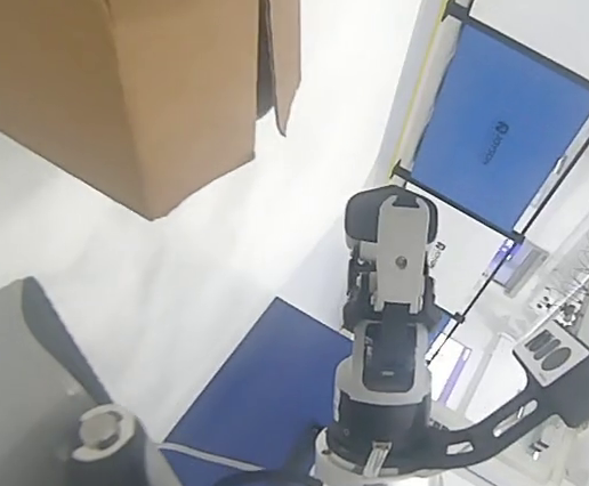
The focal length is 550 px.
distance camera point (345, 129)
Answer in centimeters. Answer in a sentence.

It's about 60.3 centimeters away.

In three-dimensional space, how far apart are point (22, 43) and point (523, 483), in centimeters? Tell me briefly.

~769.1 centimeters

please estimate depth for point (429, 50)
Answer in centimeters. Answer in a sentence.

I'd estimate 343.7 centimeters.

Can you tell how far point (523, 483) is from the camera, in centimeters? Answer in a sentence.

It's about 648.2 centimeters away.

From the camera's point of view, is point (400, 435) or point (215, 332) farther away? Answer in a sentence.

Point (215, 332) is deeper.

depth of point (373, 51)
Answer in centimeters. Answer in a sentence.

Point (373, 51) sits about 54.9 centimeters away.

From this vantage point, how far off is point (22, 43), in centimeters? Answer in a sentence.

The depth is 15.2 centimeters.

